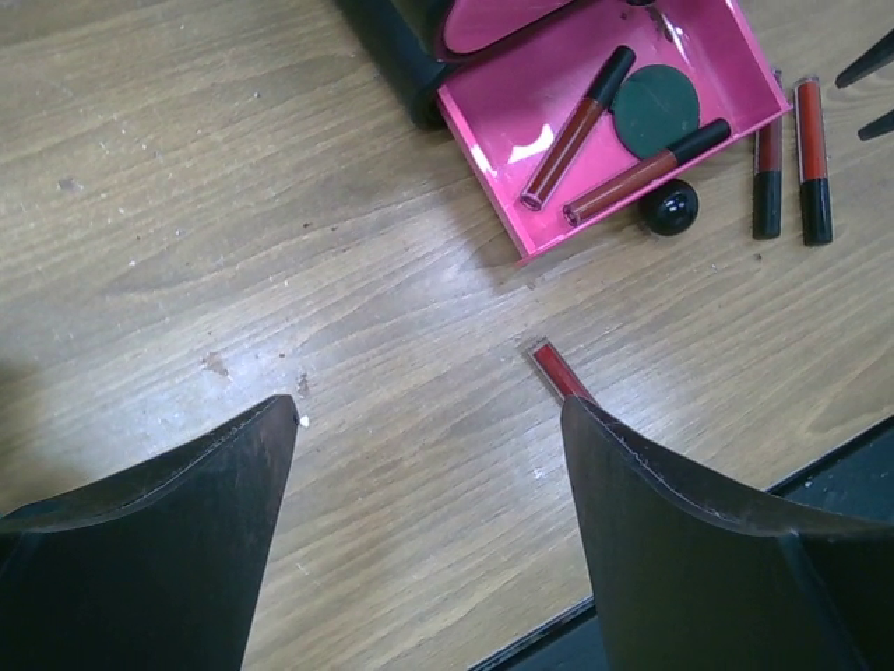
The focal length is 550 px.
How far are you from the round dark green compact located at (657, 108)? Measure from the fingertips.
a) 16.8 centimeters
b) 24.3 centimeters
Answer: b
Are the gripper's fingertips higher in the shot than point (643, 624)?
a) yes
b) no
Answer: a
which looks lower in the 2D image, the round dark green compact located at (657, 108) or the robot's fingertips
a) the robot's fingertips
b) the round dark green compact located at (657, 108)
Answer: a
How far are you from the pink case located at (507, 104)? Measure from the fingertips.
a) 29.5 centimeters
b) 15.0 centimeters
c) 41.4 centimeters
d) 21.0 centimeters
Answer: d
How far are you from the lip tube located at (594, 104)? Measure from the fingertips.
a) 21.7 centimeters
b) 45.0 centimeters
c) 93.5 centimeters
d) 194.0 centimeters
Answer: a
